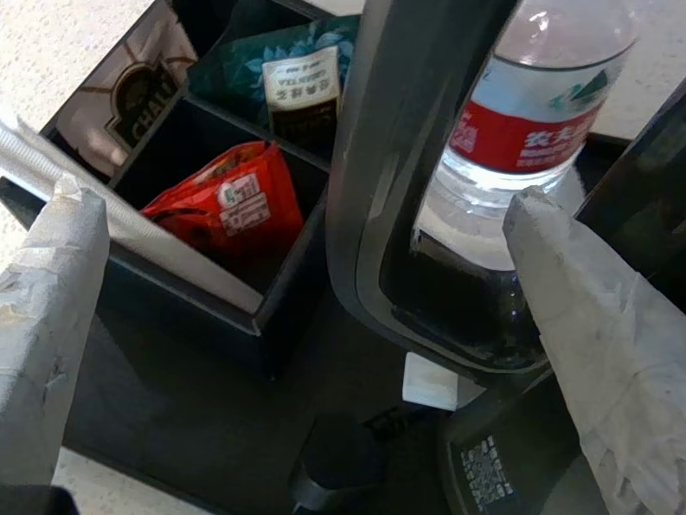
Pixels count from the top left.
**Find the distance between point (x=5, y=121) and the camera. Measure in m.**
0.168 m

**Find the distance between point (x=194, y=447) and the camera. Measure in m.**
0.221 m

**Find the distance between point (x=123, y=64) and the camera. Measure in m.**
0.238 m

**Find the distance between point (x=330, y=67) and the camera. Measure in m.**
0.248 m

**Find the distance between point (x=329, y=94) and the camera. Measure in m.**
0.254 m

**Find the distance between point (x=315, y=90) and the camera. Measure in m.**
0.250 m

